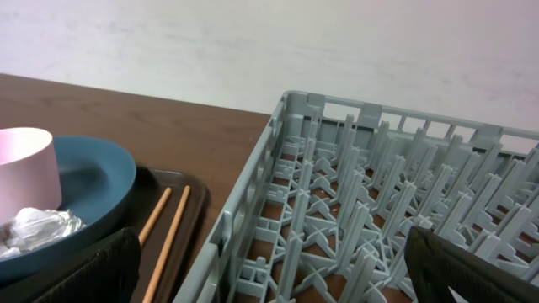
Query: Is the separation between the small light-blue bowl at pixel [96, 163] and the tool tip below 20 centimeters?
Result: No
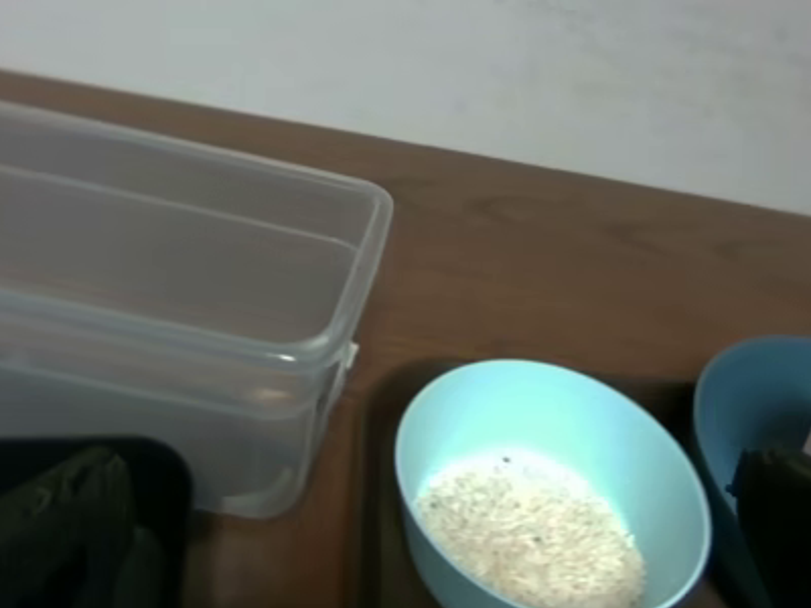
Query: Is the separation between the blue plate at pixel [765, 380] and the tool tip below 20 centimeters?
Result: No
